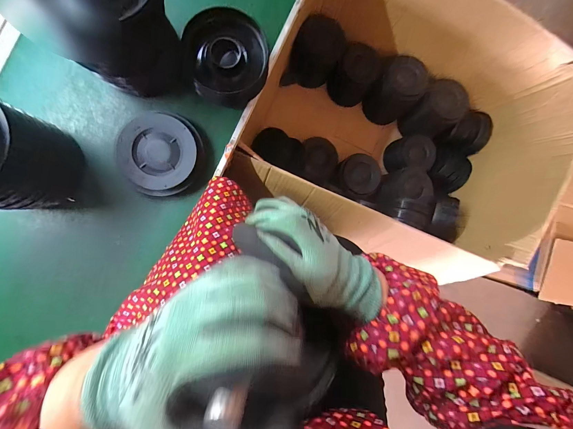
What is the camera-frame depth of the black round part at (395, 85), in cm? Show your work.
Opposite edges: (415, 57), (377, 125)
Actual size across the line of sight ~ 22.2 cm
Apparent size = sqrt((415 - 377)**2 + (125 - 57)**2) = 78 px
Focal length ~ 270 px
Depth = focal length * actual size / apparent size = 270 * 22.2 / 78 = 76.8 cm
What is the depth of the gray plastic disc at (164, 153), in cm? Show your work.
Opposite edges: (114, 152), (204, 152)
Actual size across the line of sight ~ 13.3 cm
Apparent size = 204 - 114 = 90 px
Depth = focal length * actual size / apparent size = 270 * 13.3 / 90 = 39.9 cm
